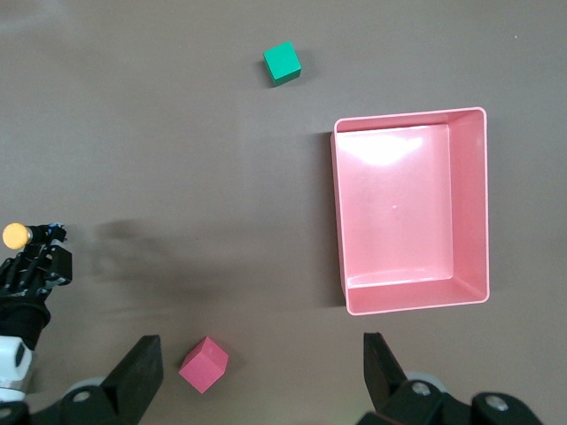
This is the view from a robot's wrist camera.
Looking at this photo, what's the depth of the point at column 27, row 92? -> Approximately 60.9 cm.
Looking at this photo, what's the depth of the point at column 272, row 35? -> Approximately 60.5 cm.
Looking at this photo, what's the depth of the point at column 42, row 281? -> Approximately 47.6 cm.
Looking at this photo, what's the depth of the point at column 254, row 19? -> Approximately 60.1 cm.
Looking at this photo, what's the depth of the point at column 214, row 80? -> Approximately 61.3 cm.
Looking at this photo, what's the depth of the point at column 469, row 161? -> Approximately 58.9 cm.
